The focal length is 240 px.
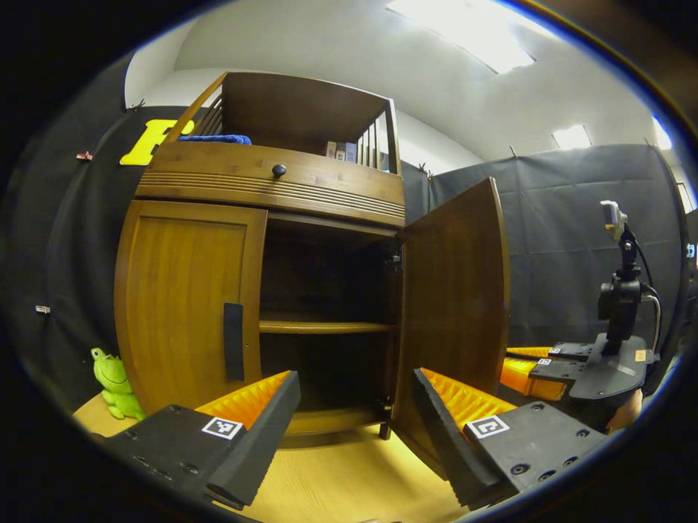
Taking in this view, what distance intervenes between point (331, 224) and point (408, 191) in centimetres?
111.5

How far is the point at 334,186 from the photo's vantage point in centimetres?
46.4

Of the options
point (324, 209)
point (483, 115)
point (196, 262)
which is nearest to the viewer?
point (196, 262)

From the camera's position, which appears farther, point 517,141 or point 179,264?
point 517,141

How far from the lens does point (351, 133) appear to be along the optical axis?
83.9 cm

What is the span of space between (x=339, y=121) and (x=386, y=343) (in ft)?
2.932

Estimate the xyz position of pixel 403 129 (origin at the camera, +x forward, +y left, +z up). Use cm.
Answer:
(171.5, -47.3, 132.8)

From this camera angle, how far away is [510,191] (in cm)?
99.8

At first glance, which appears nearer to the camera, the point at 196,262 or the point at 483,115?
the point at 196,262

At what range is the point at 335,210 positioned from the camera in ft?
1.491

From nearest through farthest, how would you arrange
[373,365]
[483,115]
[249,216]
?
[249,216] → [373,365] → [483,115]

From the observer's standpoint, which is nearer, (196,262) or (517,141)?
(196,262)

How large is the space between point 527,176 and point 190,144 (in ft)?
4.746

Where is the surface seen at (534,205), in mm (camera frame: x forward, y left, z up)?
(880, -948, 329)

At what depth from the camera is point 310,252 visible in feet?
2.583

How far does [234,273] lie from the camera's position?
369 mm

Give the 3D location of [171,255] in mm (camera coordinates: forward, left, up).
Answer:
(323, 313, 14)

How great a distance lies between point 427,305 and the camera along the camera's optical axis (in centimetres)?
38.7

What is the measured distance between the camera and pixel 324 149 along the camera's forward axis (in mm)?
791

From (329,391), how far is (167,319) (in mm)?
541

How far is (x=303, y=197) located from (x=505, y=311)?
404mm

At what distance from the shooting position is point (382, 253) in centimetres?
58.1

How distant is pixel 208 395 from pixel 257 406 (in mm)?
367
